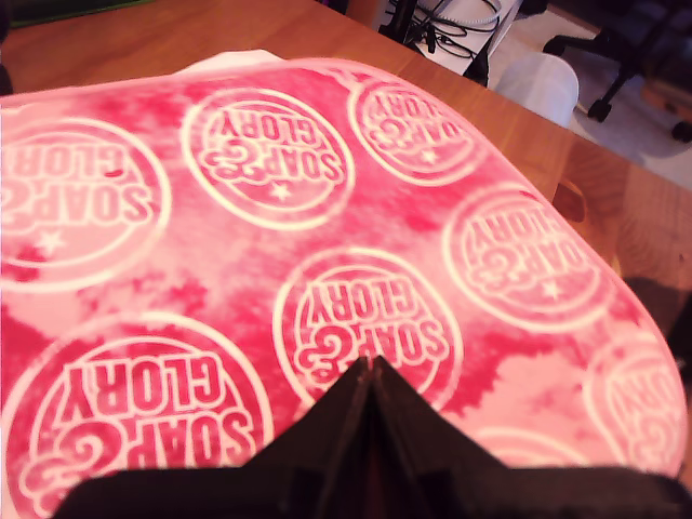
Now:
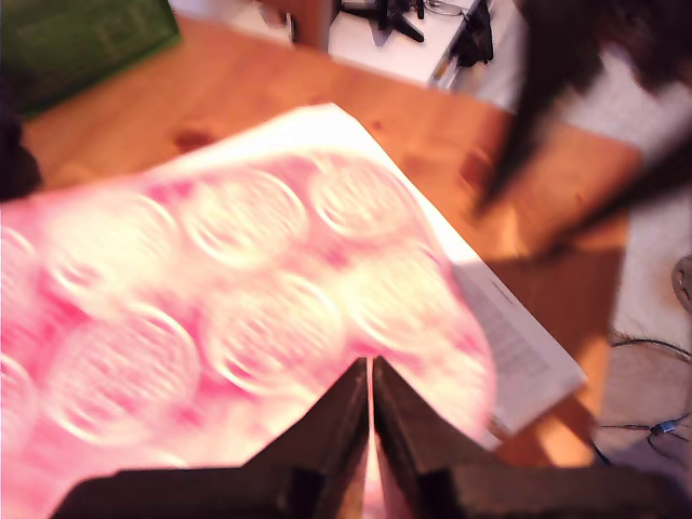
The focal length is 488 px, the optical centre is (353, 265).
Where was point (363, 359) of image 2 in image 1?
on the gripper
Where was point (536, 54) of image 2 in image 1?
moved
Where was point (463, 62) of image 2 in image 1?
hidden
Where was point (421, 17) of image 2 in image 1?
[431, 51]
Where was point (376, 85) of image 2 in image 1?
[451, 88]
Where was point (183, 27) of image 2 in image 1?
out of view
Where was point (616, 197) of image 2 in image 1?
moved
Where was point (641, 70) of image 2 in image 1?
moved
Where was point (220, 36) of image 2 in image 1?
out of view
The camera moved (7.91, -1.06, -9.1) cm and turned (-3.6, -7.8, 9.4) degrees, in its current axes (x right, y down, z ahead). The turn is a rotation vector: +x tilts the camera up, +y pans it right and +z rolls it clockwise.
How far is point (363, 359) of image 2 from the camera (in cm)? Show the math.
Match in image 1: it moves with the camera, so can't triangulate
Estimated depth ≈ 13.0 cm
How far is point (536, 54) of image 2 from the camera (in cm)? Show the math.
Match in image 1: it moved, so can't triangulate
Estimated depth ≈ 16.5 cm
